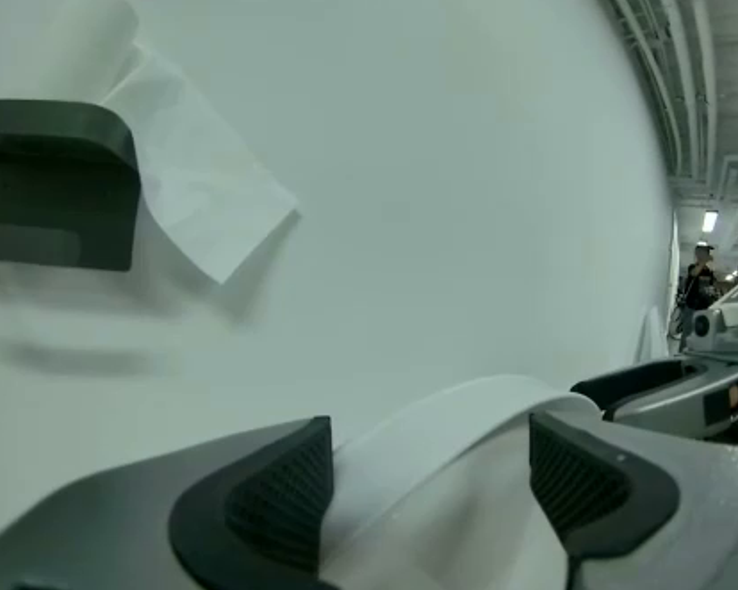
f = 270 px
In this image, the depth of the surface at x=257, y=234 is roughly 230 mm.
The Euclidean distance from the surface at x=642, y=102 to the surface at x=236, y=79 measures 2234 mm.
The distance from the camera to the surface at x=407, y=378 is 351 mm.
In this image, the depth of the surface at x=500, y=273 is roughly 407 mm.
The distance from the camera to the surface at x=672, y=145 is 1406 mm.
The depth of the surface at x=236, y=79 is 211 mm.
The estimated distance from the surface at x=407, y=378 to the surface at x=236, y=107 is 360 mm.
